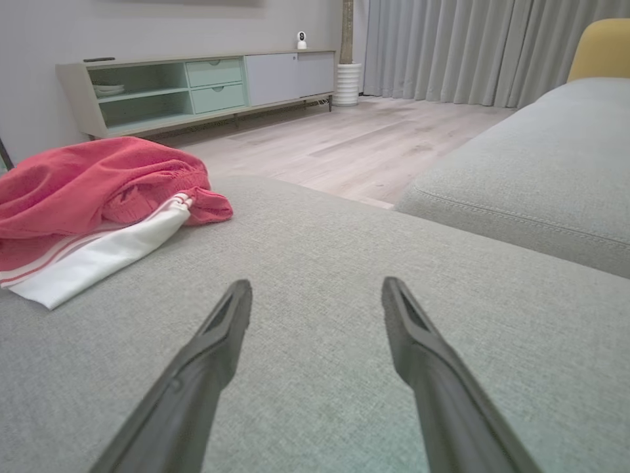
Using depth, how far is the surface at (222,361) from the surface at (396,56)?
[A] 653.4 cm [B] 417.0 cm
B
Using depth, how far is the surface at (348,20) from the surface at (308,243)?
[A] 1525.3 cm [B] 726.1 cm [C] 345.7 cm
C
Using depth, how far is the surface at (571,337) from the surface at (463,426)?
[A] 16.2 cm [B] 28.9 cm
A
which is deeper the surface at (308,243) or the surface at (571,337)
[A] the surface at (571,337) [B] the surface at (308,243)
B
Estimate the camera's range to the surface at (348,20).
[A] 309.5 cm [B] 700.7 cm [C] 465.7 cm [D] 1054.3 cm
A
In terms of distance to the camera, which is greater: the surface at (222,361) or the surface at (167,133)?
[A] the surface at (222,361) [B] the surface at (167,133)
B
